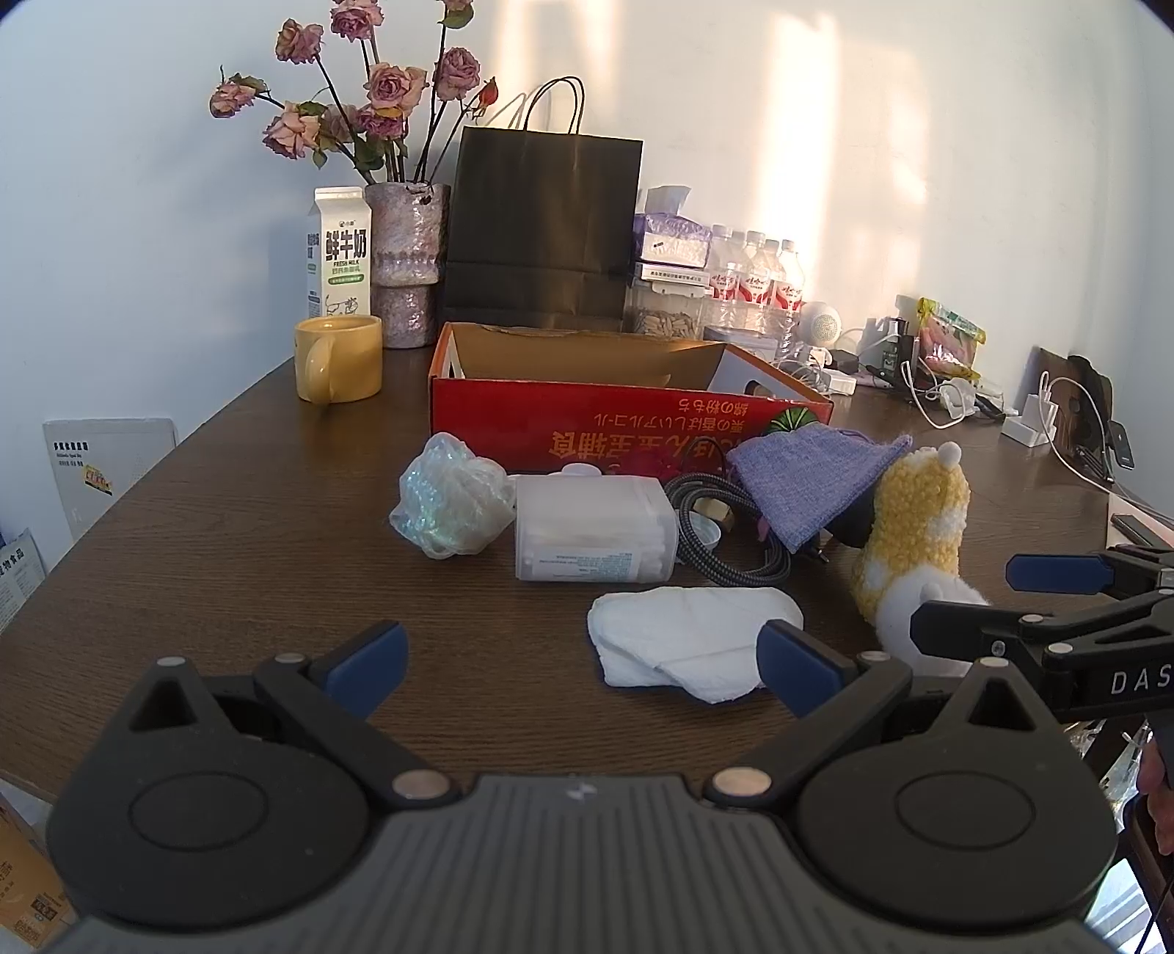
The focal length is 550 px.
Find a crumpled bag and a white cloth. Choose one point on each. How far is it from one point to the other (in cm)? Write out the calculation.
Crumpled bag: pixel (450, 496), depth ~ 27.6 cm
White cloth: pixel (690, 639), depth ~ 24.4 cm
Offset across the image ~ 13.5 cm
Depth offset = 27.6 - 24.4 = 3.2 cm
Distance = sqrt(offset across the image**2 + depth offset**2) = sqrt(13.5**2 + 3.2**2) = 13.9 cm
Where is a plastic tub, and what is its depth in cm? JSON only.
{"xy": [595, 529], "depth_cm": 27.9}
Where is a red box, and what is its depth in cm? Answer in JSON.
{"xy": [624, 434], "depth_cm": 40.5}
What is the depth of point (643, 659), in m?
0.23
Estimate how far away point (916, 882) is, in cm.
3.7
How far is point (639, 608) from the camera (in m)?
0.26
